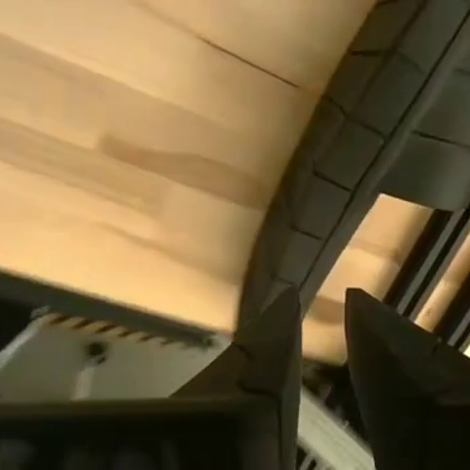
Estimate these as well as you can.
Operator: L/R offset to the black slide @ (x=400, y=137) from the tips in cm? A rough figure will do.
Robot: right: 5 cm
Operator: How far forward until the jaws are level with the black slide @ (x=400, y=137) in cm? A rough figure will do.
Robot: roughly 13 cm
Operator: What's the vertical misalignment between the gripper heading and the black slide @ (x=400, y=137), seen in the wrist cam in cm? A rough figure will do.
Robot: up: 2 cm
